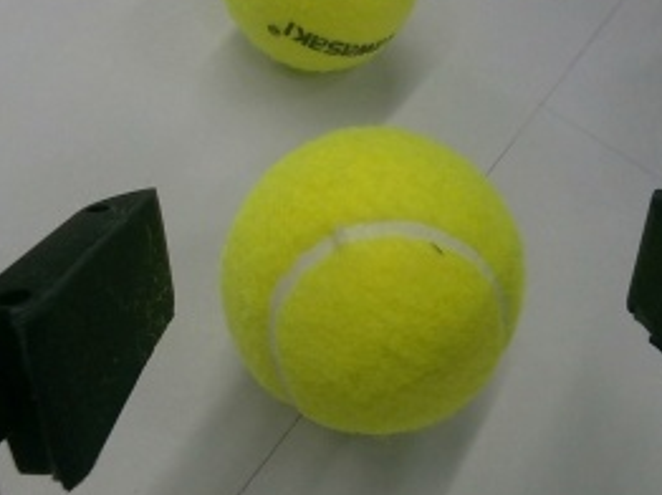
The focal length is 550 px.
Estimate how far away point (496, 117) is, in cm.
20.1
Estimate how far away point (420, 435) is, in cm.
14.0
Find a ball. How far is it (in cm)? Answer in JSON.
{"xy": [375, 276], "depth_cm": 9.3}
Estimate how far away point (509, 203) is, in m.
0.182
